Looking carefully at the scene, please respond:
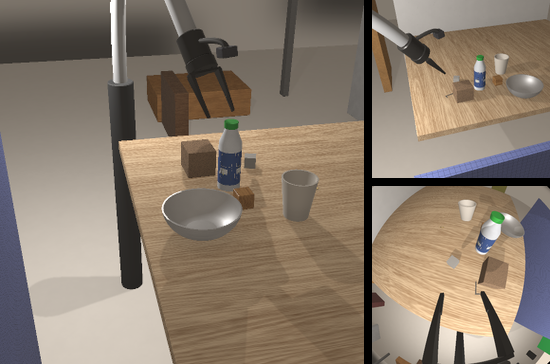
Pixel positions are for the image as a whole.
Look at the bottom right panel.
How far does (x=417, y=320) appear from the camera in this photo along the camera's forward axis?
985 mm

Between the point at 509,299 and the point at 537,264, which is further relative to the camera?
the point at 537,264

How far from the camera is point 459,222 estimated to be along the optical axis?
288mm

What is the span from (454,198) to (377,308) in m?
2.426

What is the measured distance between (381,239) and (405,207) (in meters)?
0.315

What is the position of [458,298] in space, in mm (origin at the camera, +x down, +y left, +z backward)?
(73, 6, -236)

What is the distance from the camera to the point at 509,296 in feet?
0.779

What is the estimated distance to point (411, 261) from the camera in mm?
256

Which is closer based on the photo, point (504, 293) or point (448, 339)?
point (504, 293)

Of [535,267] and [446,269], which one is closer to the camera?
[446,269]

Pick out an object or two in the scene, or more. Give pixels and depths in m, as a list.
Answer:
- bowl (511, 227): 0.284 m
- hex key (475, 292): 0.237 m
- cube (452, 261): 0.228 m
- cup (466, 210): 0.223 m
- bottle (489, 232): 0.152 m
- box (494, 273): 0.187 m

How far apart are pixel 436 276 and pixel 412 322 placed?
51.64 inches

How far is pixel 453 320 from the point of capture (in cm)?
22.4

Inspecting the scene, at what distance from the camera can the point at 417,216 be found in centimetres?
30.1

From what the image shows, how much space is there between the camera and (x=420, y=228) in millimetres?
284

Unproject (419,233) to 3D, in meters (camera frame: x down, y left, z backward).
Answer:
(-0.185, 0.183, -0.278)

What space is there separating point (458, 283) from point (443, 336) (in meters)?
1.220

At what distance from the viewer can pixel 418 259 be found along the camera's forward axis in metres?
0.257
